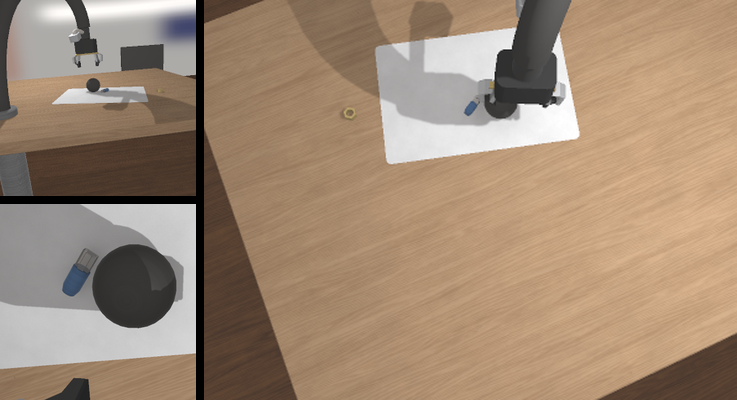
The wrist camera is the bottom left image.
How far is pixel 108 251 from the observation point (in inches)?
8.41

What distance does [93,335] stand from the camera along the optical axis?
0.245 metres

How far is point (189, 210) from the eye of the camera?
0.184 meters

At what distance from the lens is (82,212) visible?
0.209 m

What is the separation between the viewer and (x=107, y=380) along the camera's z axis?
258mm

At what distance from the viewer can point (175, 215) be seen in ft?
0.618

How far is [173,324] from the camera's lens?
0.219m
